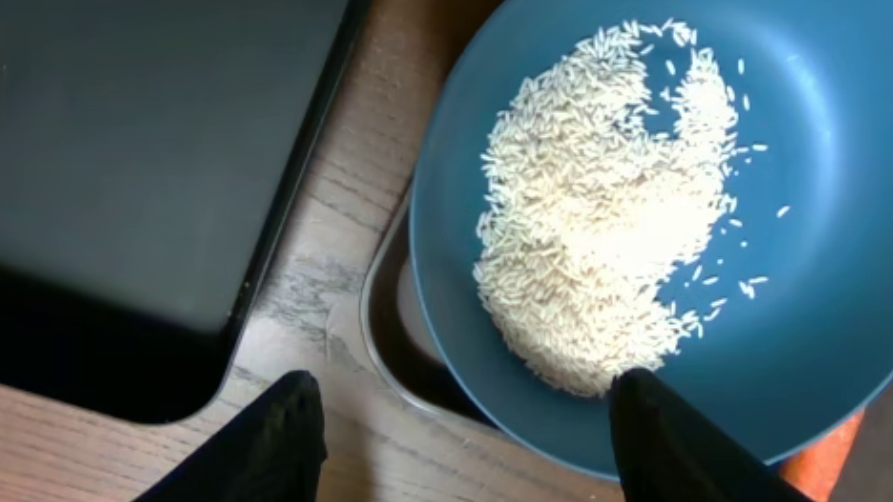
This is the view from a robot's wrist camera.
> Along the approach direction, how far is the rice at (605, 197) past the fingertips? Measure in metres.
0.148m.
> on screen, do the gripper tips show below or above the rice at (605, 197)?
Below.
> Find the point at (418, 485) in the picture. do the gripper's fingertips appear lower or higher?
Higher.
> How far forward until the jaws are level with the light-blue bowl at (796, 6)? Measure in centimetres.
15.9cm.
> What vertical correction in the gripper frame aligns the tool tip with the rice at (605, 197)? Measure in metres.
Down by 0.041m.
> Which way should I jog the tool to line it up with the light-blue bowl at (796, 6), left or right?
Right.
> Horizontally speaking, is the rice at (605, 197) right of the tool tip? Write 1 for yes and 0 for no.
1
